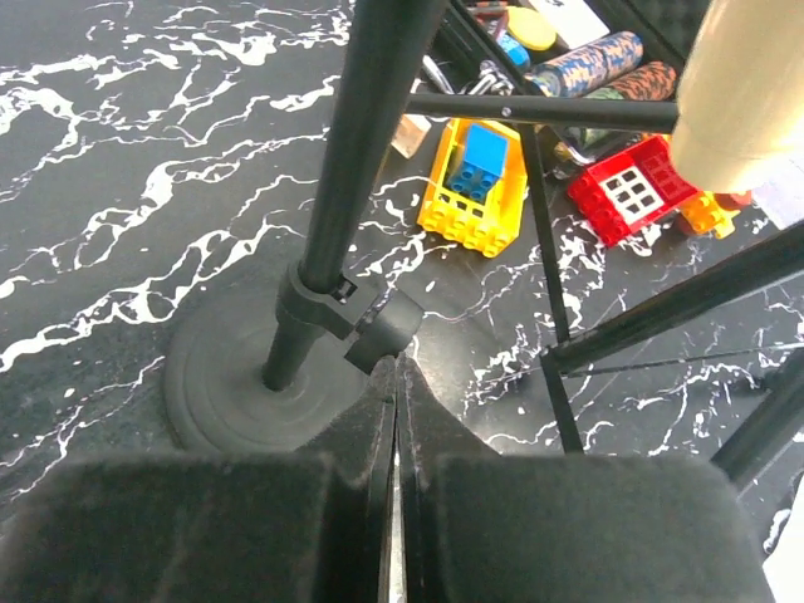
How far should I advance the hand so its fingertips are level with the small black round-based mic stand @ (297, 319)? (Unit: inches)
0.6 inches more.

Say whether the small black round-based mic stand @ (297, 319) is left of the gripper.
Yes.

